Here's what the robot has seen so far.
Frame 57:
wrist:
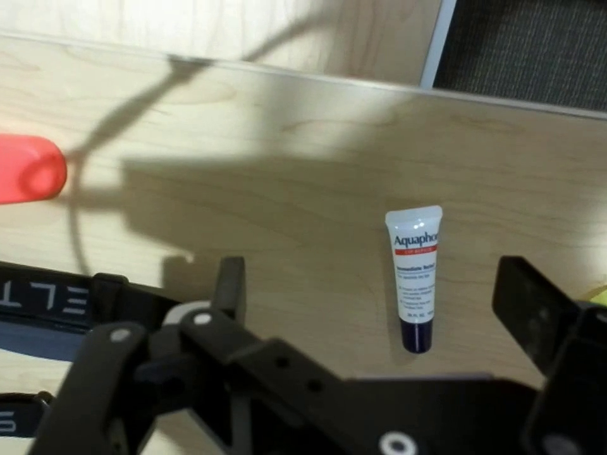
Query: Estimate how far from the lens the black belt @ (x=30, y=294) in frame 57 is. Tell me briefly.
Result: Approximately 25.5 centimeters.
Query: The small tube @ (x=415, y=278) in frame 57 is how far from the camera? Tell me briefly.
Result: Estimated at 24.7 centimeters.
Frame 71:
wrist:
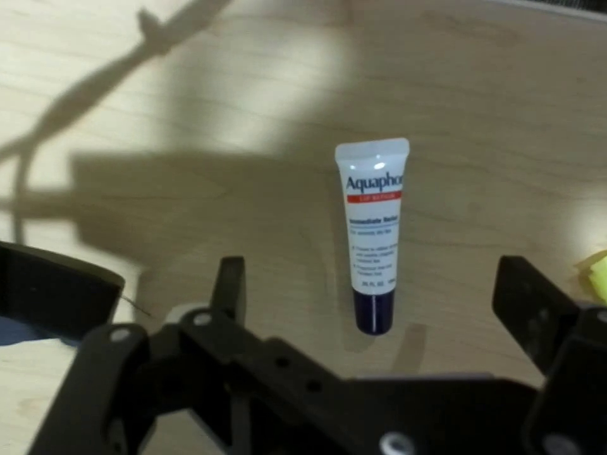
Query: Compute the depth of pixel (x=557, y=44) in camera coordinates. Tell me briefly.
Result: 17.9 centimeters.
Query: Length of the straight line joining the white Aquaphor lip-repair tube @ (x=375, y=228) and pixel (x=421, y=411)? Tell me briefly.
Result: Estimated: 10.9 centimeters.
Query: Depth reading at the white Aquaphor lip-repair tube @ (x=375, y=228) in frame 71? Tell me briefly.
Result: That's 18.9 centimeters.
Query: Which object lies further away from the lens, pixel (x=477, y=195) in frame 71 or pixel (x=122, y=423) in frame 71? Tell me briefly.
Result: Pixel (x=477, y=195) in frame 71 is deeper.
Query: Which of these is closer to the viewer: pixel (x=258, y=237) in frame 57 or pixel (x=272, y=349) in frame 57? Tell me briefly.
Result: pixel (x=272, y=349) in frame 57
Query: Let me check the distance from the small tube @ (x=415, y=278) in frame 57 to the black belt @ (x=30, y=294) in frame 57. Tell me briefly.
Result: I'd say 21.3 centimeters.
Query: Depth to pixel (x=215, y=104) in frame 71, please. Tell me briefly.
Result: Roughly 18.7 centimeters.
